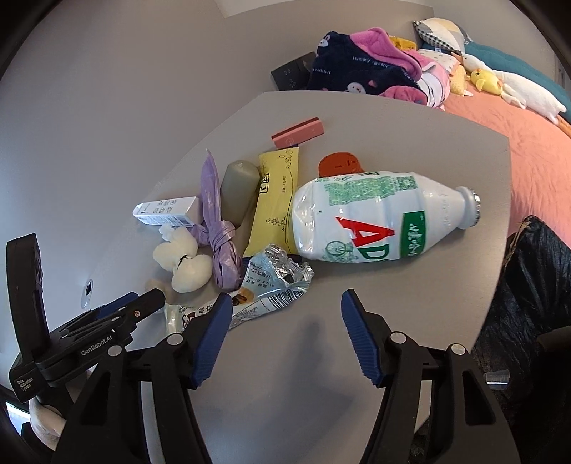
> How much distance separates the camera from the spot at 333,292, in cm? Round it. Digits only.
15
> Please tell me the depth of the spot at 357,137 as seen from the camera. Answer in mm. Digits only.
226
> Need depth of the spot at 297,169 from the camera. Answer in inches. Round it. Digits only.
8
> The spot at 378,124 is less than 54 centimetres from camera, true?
yes
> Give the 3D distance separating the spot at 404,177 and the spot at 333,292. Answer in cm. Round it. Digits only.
9
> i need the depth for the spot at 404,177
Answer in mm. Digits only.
127
